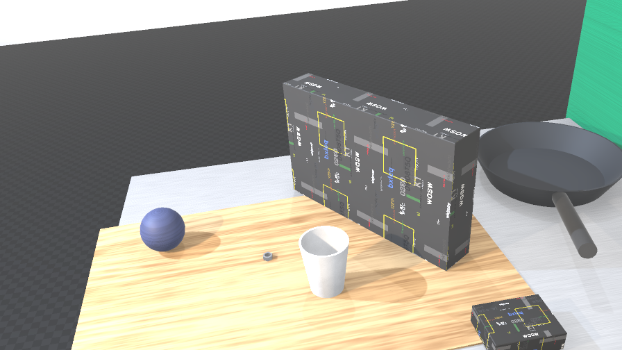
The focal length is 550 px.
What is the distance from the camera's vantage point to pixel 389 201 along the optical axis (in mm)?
791

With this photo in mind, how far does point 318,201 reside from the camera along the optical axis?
3.035 ft

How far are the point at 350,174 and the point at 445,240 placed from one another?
17.7 centimetres

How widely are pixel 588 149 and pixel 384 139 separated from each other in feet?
1.500

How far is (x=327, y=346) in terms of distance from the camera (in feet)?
2.183

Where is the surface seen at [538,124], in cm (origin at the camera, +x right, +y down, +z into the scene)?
(42.3, -9.4, 102.9)

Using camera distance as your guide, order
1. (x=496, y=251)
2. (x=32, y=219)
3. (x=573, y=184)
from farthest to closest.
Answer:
(x=32, y=219) > (x=573, y=184) > (x=496, y=251)

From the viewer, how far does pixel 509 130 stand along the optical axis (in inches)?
40.53

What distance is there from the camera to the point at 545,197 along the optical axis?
85.5cm

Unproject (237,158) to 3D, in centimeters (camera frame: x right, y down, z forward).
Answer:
(-37.7, -8.3, 282.0)

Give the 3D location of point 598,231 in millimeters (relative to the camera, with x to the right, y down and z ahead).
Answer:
(423, 83, 816)

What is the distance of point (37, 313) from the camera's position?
1955 mm

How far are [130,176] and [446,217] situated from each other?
2.290m

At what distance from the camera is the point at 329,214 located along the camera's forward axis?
2.951 feet

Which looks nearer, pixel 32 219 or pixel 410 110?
pixel 410 110

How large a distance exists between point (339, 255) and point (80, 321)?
35.6 centimetres

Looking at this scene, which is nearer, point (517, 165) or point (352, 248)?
point (352, 248)

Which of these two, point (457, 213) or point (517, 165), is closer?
point (457, 213)

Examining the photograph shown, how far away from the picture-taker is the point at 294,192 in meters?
0.968

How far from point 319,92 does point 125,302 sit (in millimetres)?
404

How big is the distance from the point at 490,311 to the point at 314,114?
1.227ft

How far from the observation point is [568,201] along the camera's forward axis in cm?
79.8

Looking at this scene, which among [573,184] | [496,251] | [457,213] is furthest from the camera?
[573,184]
